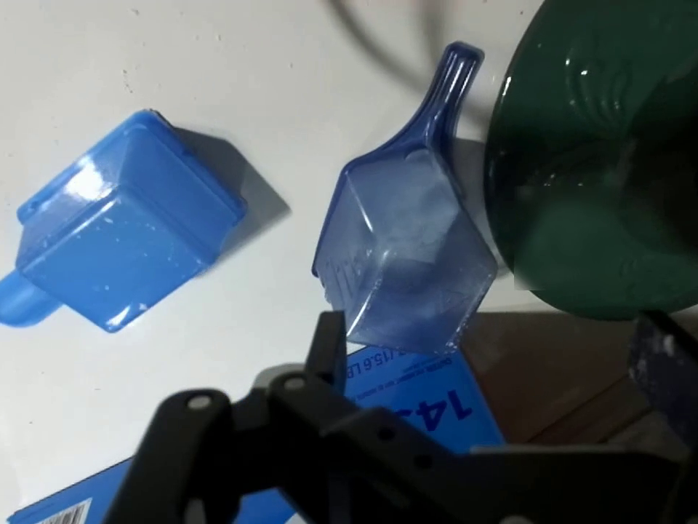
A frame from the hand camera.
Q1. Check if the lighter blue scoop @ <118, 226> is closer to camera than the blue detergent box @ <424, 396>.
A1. yes

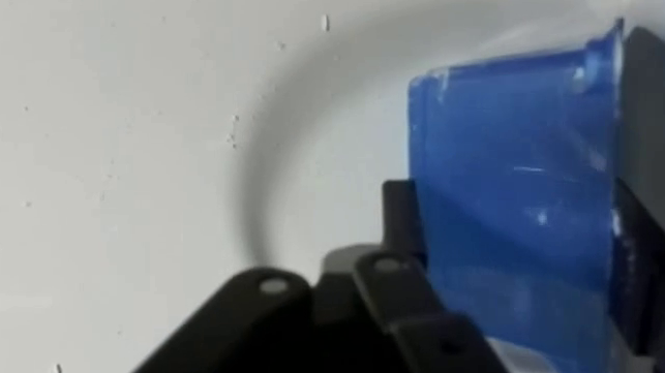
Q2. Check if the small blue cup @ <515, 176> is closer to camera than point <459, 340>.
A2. no

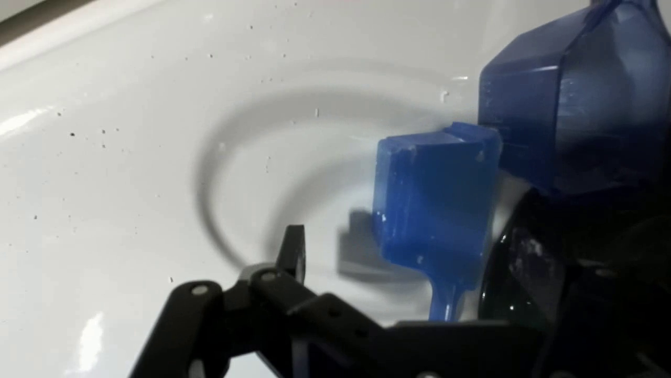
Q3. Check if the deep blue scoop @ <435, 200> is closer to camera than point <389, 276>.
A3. yes

